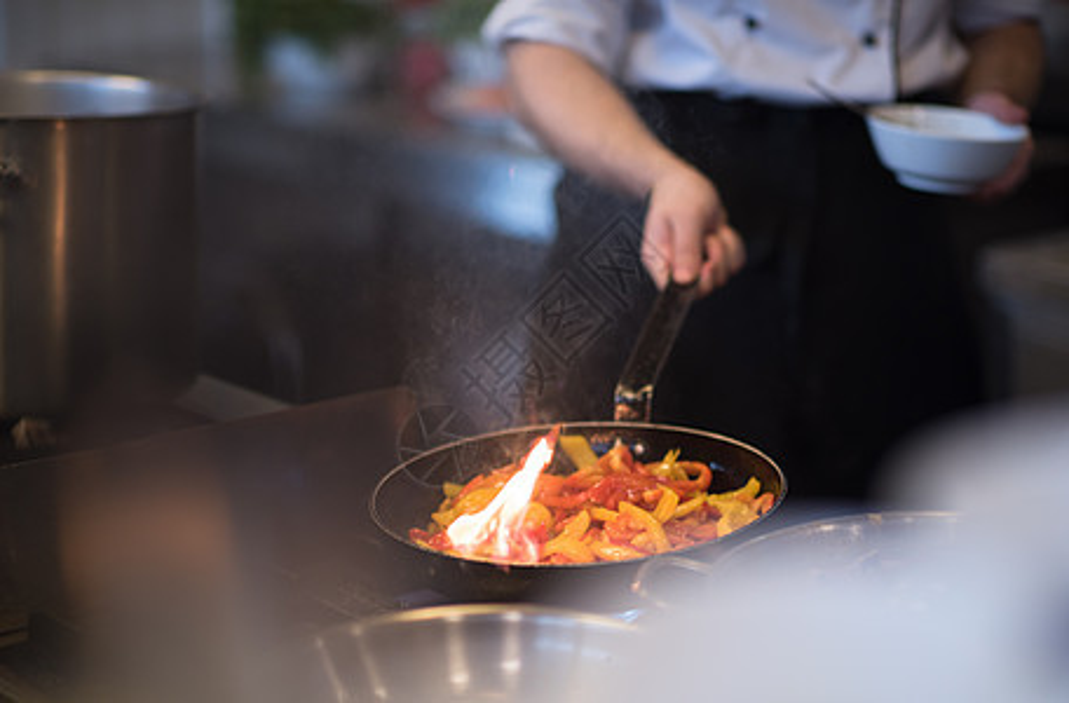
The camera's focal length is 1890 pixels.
How far from the camera would you say the frying pan at pixel (512, 444) is in metres? Leave out the unit. 1.29
How far is the white bowl at pixel (943, 146) located from the frying pan at pixel (512, 444) in metres? Leave out the unit. 0.61
which is deeper point (329, 598) or point (760, 223) point (760, 223)
